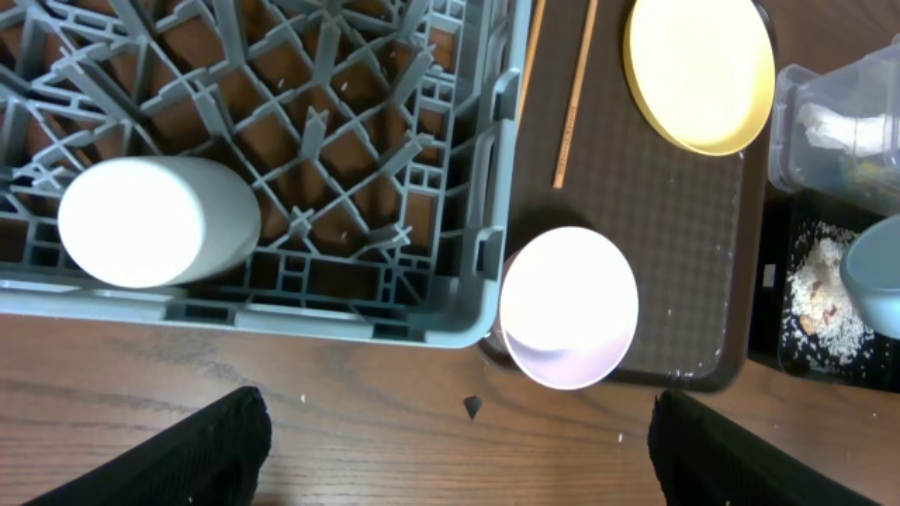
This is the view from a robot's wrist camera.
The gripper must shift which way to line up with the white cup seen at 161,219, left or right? Left.
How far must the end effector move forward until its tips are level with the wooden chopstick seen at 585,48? 36.8 cm.
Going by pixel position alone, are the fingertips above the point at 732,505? Yes.
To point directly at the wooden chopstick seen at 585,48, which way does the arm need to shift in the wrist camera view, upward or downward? Up.
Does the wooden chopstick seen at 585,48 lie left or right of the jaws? Right.
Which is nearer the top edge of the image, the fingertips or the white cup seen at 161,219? The white cup seen at 161,219.
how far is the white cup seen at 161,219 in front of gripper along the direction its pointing 11.2 cm.
